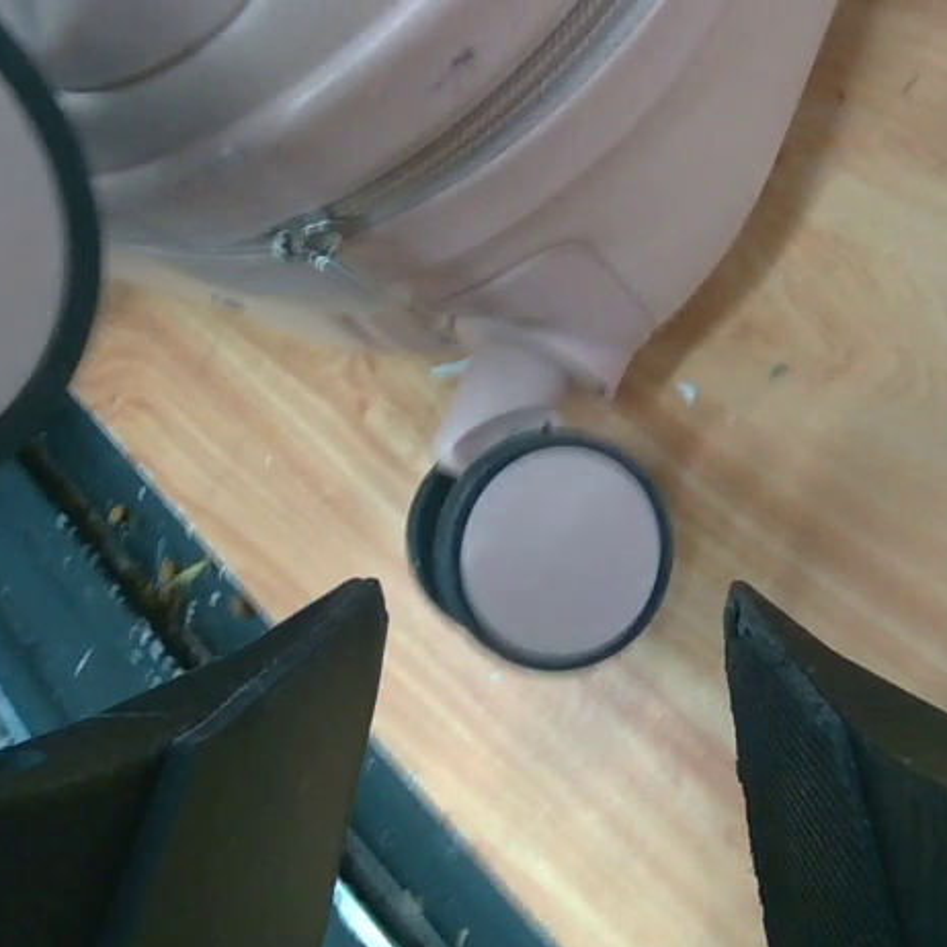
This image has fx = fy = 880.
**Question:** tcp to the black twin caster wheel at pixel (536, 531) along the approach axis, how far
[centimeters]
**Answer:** The fingertips would draw level with the black twin caster wheel at pixel (536, 531) after a forward move of 3.6 cm.

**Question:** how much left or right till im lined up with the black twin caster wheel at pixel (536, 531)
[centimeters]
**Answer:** The lateral offset of the black twin caster wheel at pixel (536, 531) from the gripper fingertips is 0.4 cm to the left.

